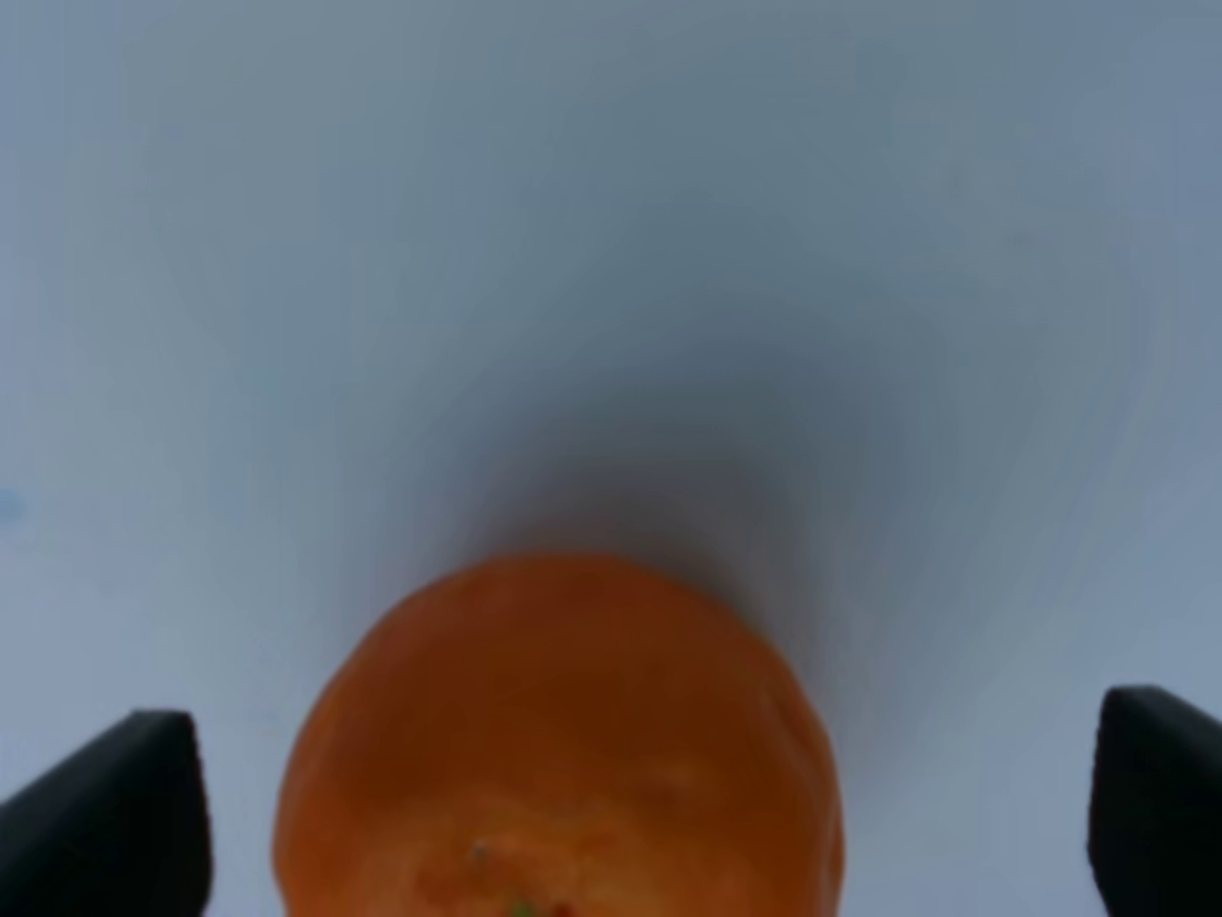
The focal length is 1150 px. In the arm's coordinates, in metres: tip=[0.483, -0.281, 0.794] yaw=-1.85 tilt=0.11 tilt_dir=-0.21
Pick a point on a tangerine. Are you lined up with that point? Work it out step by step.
Tangerine: at (558, 746)
Spot straight below the gripper: (649, 699)
Error right in the picture ≈ -0.010 m
Error up in the picture ≈ -0.004 m
Picture right, in the arm's axes = (cos(yaw), sin(yaw)) = (cos(-1.85), sin(-1.85)) = (-0.276, -0.961)
Picture up, in the arm's axes = (-sin(yaw), cos(yaw)) = (0.961, -0.276)
Move = error right · picture right + error up · picture up = -0.010 · (-0.276, -0.961) + (-0.004) · (0.961, -0.276) = (-0.001, 0.011) m
Target = tip + move = (0.483, -0.281) + (-0.001, 0.011) = (0.482, -0.270) m
Distance to move = √((-0.001)² + 0.011²) = 0.011 m
Lined up (within 0.02 m)? 0.011 < 0.02, so yes
